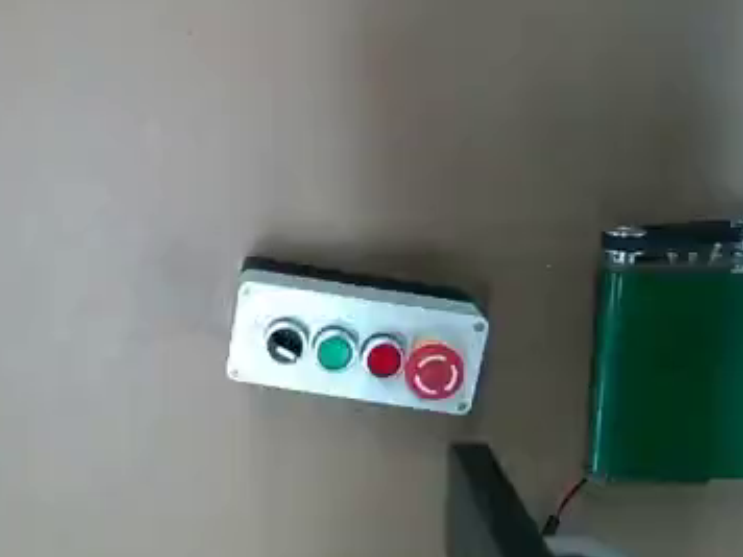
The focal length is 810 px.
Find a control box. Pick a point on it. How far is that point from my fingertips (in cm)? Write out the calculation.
Where the fingertips would meet: at (215, 455), depth ≈ 15.6 cm
Control box: at (326, 332), depth ≈ 54.1 cm
Forward = object depth − fingertip depth = 54.1 − 15.6 = 38.5 cm
Right of the fingertips ≈ 5.4 cm
Down from the fingertips ≈ 4.3 cm
Distance = √(forward² + right² + down²) = √(38.5² + 5.4² + 4.3²) = 39.1 cm
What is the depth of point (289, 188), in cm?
59.6
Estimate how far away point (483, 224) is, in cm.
60.0
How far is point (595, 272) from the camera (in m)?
0.61
